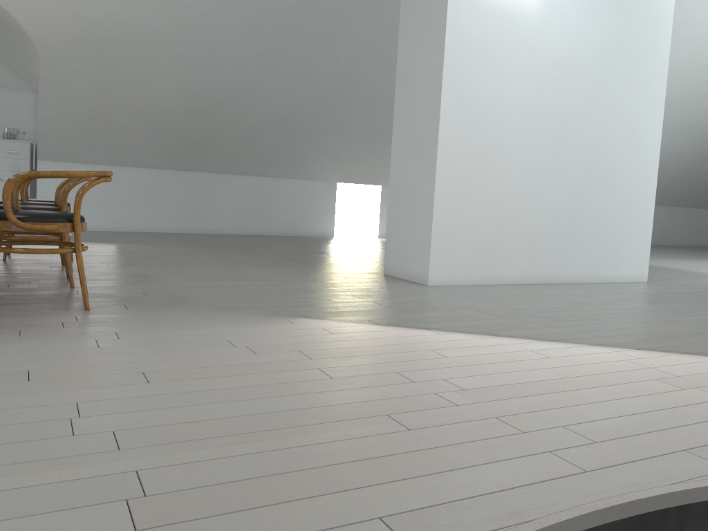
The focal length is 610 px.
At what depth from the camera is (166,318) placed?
10.2ft

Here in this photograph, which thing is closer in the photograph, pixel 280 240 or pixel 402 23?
pixel 402 23

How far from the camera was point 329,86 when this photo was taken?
8.10 meters

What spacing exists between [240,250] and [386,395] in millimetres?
5004

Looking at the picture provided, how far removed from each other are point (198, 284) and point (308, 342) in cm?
174

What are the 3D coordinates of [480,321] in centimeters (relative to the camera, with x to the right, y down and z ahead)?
(73, 43, 351)

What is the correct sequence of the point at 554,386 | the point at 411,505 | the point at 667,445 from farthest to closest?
1. the point at 554,386
2. the point at 667,445
3. the point at 411,505

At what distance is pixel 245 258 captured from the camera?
6118 mm

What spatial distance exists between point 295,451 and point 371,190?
22.1 meters

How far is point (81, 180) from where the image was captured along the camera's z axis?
12.5 feet

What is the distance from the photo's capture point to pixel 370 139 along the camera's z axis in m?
9.28

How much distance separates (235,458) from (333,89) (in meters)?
7.14

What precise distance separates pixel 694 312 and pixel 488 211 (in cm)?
168

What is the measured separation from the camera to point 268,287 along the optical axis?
169 inches

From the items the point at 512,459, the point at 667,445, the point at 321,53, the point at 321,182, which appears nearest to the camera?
the point at 512,459

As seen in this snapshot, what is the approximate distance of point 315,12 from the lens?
275 inches

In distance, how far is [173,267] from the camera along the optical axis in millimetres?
5056

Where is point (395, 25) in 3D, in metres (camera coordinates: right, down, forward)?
(0.51, -2.69, 7.44)

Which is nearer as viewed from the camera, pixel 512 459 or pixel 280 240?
pixel 512 459

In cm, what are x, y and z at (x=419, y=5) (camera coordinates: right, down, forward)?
(54, -200, 508)

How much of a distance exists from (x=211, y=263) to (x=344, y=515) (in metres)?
4.42

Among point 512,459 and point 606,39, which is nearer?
point 512,459

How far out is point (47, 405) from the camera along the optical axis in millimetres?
1807
